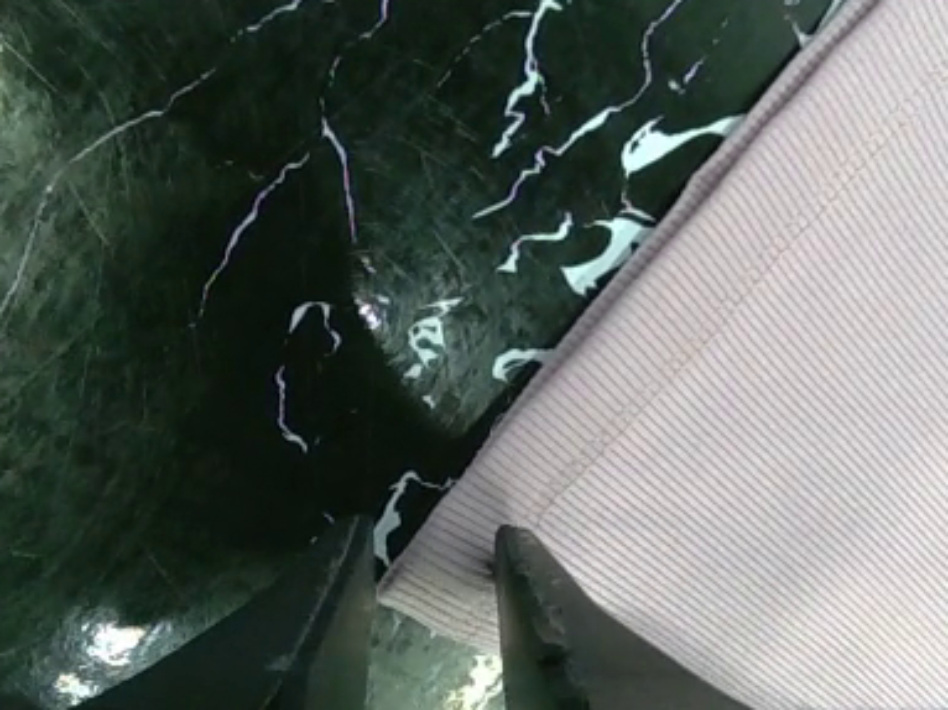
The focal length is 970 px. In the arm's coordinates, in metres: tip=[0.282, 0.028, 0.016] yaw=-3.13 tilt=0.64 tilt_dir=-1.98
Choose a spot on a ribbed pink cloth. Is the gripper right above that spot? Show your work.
Ribbed pink cloth: pixel (879, 444)
Where the gripper would land: (423, 536)
Gap right in the picture ≈ 0.086 m
Gap up in the picture ≈ 0.010 m
Picture right, in the arm's axes = (cos(yaw), sin(yaw)) = (cos(-3.13), sin(-3.13)) = (-1.000, -0.012)
Picture up, in the arm's axes = (-sin(yaw), cos(yaw)) = (0.012, -1.000)
Move = gap right · picture right + gap up · picture up = 0.086 · (-1.000, -0.012) + 0.010 · (0.012, -1.000) = (-0.086, -0.011) m
New position = tip + move = (0.282, 0.028) + (-0.086, -0.011) = (0.196, 0.017) m
Distance to move = √((-0.086)² + (-0.011)²) = 0.087 m
Lined up (within 0.02 m)? 0.087 ≥ 0.02, so no
